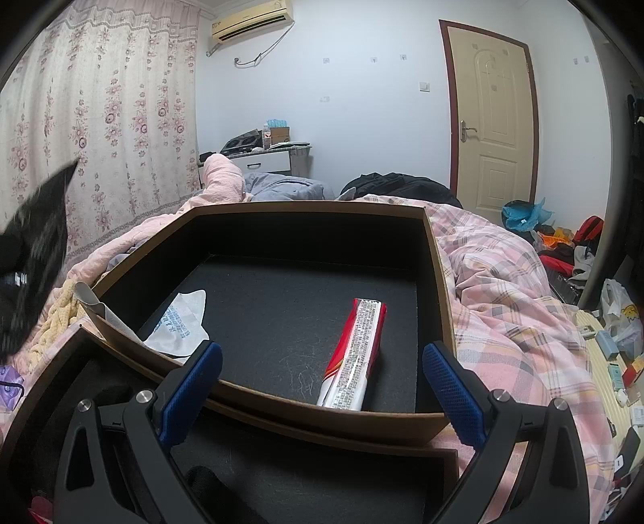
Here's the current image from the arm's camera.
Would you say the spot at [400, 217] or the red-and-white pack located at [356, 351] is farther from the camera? The spot at [400, 217]
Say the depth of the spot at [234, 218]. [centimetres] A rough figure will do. 32 centimetres
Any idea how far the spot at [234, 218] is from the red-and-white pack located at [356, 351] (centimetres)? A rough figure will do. 25 centimetres
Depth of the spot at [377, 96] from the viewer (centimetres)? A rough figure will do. 159 centimetres
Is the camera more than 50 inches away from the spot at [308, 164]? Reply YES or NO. YES
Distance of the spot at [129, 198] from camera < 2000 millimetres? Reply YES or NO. YES
